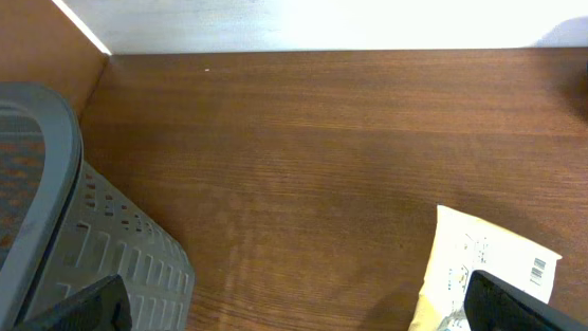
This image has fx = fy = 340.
[request] Does the surface at column 131, row 238 appear deeper in the image than the grey perforated basket at column 55, row 234? (Y/N)
[reply] Y
[request] Does the surface at column 24, row 270 appear deeper in the image than the surface at column 295, row 246? (Y/N)
[reply] N
[request] Does the surface at column 398, row 322 appear deeper in the image than the surface at column 365, row 107? (Y/N)
[reply] N
[request] Does the surface at column 524, row 102 appear deeper in the image than the surface at column 91, row 201? (Y/N)
[reply] Y
